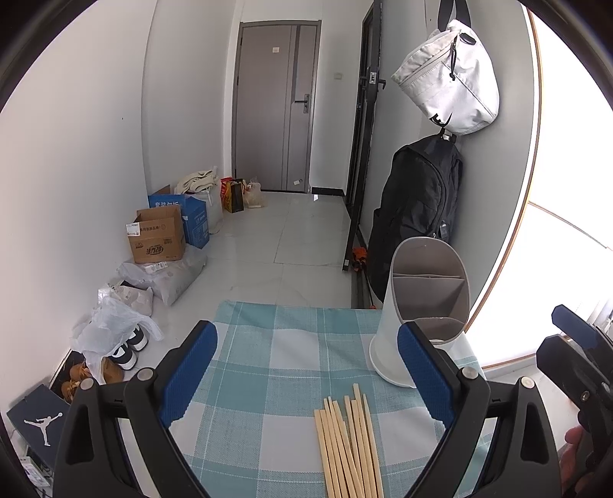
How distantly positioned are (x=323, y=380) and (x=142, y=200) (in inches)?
49.21

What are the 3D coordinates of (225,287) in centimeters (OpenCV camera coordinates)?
(-38.4, 12.3, 108.1)

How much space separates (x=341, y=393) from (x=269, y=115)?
8.188 feet

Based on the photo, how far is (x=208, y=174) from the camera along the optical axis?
4.282 feet

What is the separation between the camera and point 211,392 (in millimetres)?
250

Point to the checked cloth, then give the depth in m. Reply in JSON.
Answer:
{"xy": [268, 364], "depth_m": 0.303}

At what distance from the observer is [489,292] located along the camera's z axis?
39.4 centimetres

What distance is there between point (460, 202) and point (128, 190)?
1.33m

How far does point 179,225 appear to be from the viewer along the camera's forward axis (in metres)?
1.01

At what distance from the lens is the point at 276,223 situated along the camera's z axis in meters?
1.75

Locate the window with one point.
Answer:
(567,153)

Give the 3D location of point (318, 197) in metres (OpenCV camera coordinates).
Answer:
(0.133, -0.670, 2.405)

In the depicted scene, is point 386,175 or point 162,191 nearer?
point 386,175

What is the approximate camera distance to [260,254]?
1350mm

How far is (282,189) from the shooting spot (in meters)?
2.52

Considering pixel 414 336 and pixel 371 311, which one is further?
pixel 371 311

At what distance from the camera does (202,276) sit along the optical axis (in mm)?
1132

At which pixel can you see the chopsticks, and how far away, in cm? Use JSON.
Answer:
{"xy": [349, 444], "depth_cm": 20.5}

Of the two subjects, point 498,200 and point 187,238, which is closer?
point 498,200

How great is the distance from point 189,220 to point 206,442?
3.854ft
